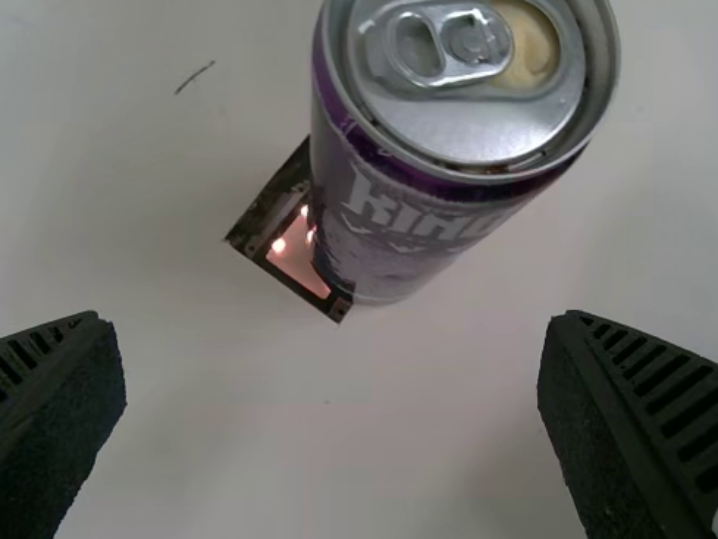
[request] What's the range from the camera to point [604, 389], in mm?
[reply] I'd estimate 91 millimeters.
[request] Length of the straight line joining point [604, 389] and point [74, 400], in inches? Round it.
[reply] 3 inches or so.
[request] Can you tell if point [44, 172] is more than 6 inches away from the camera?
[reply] yep
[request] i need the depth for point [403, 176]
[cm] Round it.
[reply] 10 centimeters from the camera.
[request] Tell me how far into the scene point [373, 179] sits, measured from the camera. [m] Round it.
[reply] Approximately 0.11 meters.
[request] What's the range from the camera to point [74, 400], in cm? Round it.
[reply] The camera is 10 centimeters from point [74, 400].
